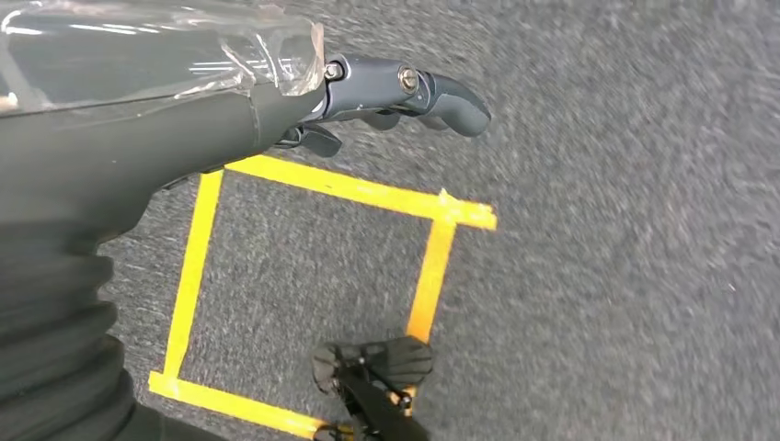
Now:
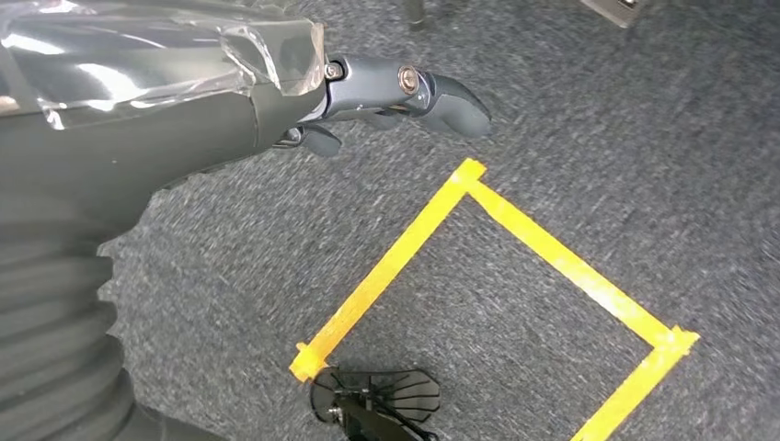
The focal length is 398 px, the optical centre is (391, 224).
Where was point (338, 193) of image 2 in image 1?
hidden
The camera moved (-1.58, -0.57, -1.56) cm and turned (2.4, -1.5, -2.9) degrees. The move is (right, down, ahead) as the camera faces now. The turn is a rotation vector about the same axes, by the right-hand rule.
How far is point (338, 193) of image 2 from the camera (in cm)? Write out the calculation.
Match in image 1: hidden, so can't triangulate
Depth by eye ≈ 66.8 cm
